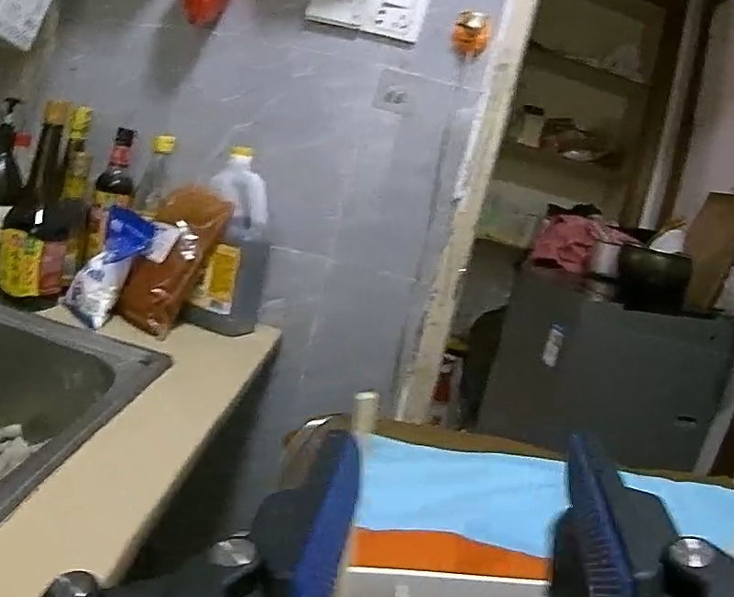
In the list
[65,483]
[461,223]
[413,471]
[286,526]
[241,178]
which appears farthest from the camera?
[461,223]

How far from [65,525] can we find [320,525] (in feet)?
1.038

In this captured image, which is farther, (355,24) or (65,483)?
(355,24)

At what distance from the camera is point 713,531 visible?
0.444 meters

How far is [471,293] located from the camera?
213.0 cm

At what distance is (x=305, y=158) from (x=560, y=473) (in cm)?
56.2

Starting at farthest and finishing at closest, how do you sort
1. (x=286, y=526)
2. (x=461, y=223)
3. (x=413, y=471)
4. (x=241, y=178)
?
(x=461, y=223)
(x=241, y=178)
(x=413, y=471)
(x=286, y=526)

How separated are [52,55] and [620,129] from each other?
6.624ft

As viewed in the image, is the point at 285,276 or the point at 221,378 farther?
the point at 285,276

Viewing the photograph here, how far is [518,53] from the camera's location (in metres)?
0.787

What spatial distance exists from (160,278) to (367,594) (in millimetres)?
605

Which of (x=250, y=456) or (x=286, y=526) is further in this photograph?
(x=250, y=456)

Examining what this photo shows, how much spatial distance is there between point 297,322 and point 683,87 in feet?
5.988

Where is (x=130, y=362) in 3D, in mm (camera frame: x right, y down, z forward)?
(-269, 70, 596)

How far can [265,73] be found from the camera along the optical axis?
31.30 inches

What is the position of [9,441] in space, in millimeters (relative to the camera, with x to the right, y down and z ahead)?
(-440, 168, 570)

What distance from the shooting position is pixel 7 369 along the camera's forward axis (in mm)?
601

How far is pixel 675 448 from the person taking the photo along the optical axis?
49.79 inches

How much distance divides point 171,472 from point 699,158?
1.914 meters

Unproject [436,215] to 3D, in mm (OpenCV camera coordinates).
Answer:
(103, -124, 832)

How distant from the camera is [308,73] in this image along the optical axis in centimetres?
79.3

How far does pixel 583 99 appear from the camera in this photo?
2.048 m

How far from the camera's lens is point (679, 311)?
1245mm
